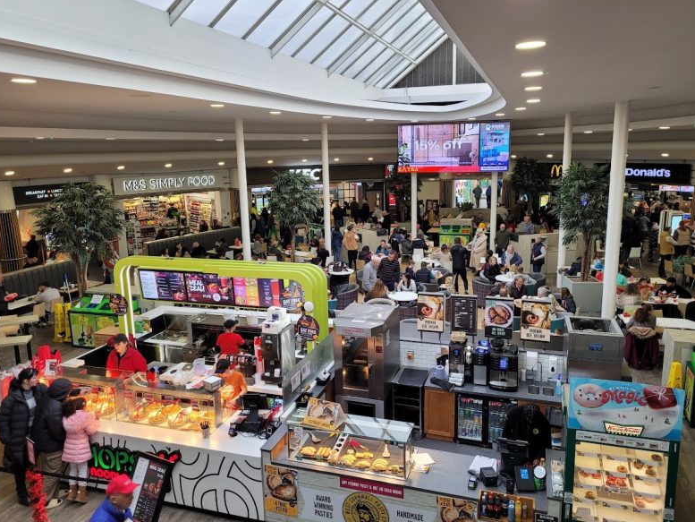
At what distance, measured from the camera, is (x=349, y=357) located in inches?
283

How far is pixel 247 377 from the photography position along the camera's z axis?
24.1 feet

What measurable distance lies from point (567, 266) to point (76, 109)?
39.5 feet

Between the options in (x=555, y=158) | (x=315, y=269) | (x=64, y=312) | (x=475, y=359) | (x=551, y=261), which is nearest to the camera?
(x=475, y=359)

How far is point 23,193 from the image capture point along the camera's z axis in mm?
16428

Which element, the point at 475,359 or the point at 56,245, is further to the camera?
the point at 56,245

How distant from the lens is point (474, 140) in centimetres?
1685

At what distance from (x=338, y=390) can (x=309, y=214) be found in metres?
8.91

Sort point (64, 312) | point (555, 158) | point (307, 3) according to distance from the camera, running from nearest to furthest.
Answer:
point (307, 3) → point (64, 312) → point (555, 158)

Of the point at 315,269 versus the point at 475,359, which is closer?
the point at 475,359

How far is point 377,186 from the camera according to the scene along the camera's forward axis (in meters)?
28.9

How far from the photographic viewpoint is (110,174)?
59.2 ft

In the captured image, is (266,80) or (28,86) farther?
(266,80)

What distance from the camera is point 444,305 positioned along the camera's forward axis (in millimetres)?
7699

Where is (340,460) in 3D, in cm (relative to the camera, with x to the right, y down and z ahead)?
(-7, 196, 557)

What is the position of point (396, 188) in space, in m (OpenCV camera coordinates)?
(1.98, -2.92, 22.81)

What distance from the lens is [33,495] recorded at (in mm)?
5911

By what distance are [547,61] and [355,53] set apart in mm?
7844

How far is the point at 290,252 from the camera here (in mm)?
17501

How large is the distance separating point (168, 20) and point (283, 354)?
4687 millimetres

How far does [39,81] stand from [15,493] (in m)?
4.78

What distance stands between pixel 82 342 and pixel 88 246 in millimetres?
2215

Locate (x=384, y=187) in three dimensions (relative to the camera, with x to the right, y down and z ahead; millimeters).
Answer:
(1838, -3675, 28355)
